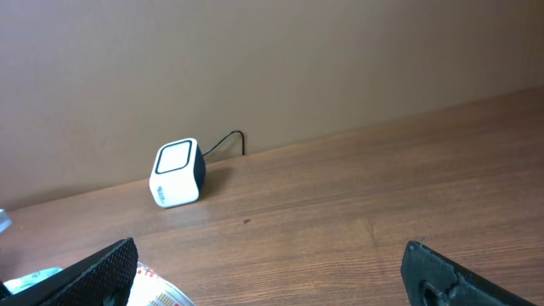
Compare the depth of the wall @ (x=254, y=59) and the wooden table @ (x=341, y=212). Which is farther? The wall.
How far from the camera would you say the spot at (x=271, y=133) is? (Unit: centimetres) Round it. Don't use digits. Sixty-three centimetres.
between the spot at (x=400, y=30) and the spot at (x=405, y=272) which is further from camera The spot at (x=400, y=30).
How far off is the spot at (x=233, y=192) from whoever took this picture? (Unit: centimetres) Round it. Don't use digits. Fifty-one centimetres.
